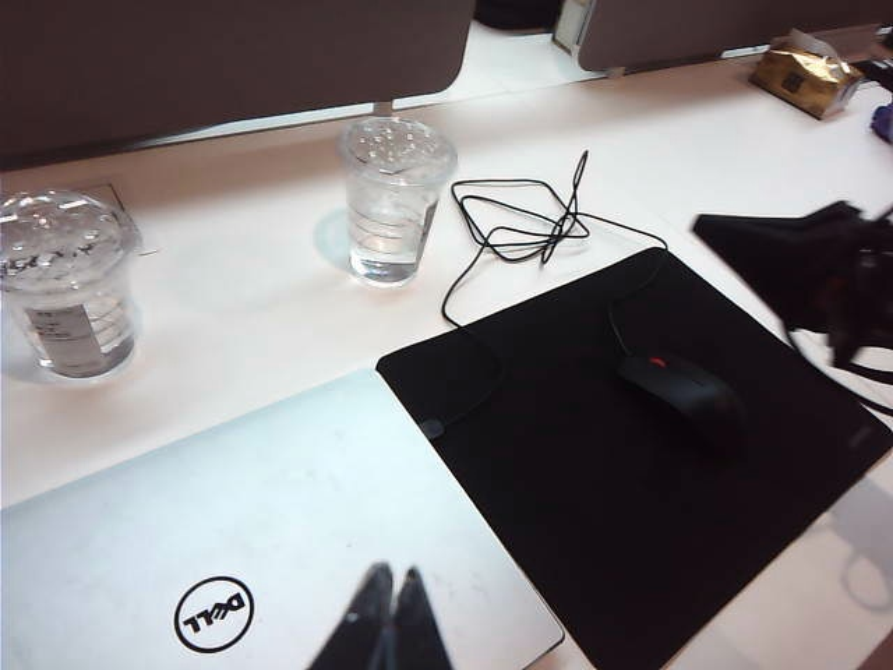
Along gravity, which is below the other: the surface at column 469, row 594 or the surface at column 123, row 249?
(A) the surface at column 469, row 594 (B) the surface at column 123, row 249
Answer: (A) the surface at column 469, row 594
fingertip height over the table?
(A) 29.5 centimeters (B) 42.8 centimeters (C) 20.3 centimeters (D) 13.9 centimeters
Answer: (A) 29.5 centimeters
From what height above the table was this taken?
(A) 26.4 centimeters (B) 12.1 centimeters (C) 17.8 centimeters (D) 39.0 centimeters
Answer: (D) 39.0 centimeters
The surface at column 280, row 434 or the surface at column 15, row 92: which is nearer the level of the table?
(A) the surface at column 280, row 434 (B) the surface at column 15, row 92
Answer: (A) the surface at column 280, row 434
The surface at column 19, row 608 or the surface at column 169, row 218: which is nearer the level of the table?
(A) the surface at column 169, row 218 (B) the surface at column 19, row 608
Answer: (A) the surface at column 169, row 218
